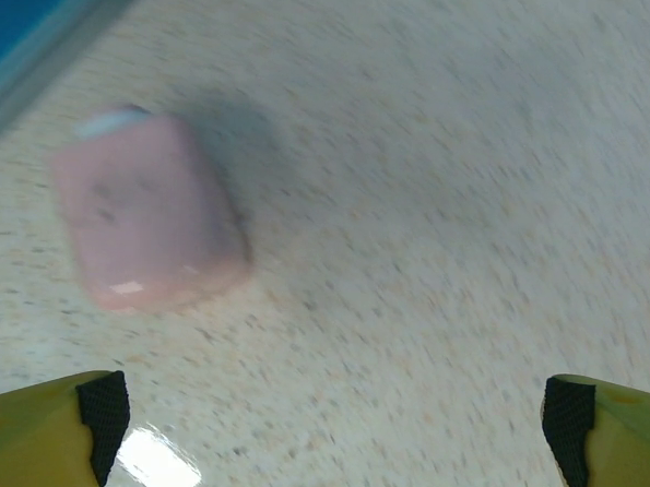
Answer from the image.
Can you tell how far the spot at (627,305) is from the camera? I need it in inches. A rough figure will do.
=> Approx. 9in.
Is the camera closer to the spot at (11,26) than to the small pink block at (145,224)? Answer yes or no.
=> No.
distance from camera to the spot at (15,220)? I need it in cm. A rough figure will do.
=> Approx. 22cm.
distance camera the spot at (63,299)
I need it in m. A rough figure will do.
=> Approx. 0.22m.
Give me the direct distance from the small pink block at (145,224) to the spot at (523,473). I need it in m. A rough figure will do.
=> Approx. 0.22m.
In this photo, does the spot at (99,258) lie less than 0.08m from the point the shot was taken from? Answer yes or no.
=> No.
